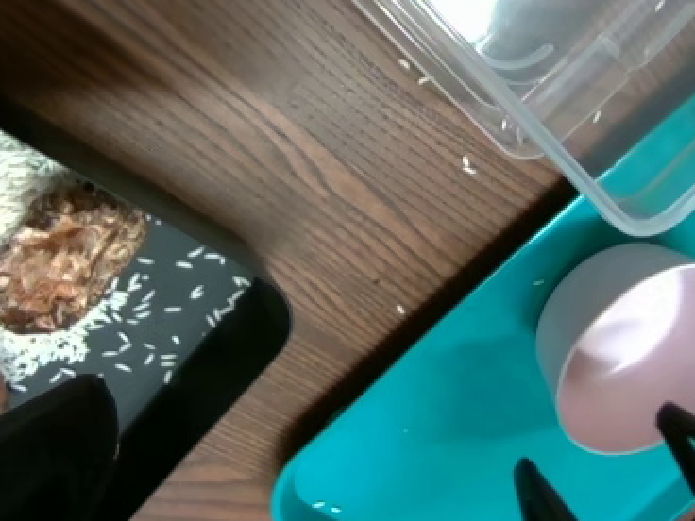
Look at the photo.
The brown chunk located at [74, 244] length (cm)? Just the number. -> 6.2
how wide is the brown chunk located at [74, 244], more than 2.1 cm? Return a boolean. -> True
Depth-wise, the brown chunk located at [74, 244] or the teal tray located at [405, 467]: which comes first? -> brown chunk
